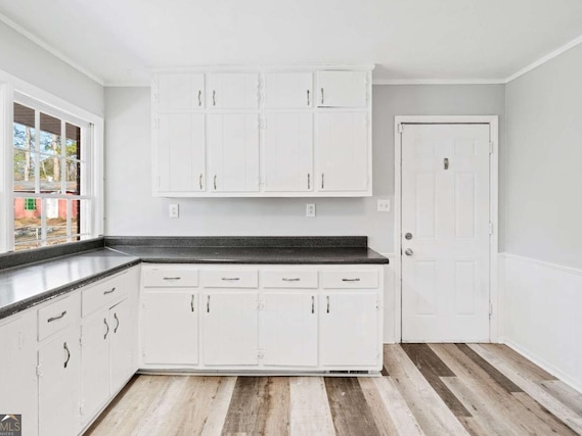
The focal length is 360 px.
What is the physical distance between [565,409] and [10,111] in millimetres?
3846

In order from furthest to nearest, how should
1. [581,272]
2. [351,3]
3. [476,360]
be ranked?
[476,360] > [581,272] > [351,3]

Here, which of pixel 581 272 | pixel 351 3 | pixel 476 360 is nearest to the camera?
pixel 351 3

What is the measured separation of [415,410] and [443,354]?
98 cm

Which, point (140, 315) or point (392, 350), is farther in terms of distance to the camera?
point (392, 350)

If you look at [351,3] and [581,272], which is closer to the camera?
[351,3]

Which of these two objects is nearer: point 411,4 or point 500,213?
point 411,4

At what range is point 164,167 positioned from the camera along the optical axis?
2.95 metres

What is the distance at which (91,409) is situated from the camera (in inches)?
79.1

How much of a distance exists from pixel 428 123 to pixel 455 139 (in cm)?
29

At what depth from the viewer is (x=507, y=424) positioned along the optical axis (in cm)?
211

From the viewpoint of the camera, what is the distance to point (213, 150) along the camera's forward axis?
9.65ft

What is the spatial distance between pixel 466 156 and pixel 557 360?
1.75m

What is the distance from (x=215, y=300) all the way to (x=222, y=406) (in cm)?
69

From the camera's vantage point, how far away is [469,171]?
330 centimetres

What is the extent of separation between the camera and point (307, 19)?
2204mm

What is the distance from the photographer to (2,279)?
6.18 feet

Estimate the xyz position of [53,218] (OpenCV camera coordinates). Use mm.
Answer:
(-1835, -1, 2768)

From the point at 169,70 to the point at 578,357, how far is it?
366 centimetres

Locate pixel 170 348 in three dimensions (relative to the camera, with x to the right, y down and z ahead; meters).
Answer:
(-0.88, 0.95, 2.61)

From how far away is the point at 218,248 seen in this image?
3.19m

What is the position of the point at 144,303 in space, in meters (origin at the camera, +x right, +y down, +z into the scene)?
(-1.06, 0.62, 2.61)

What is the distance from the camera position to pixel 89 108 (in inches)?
120
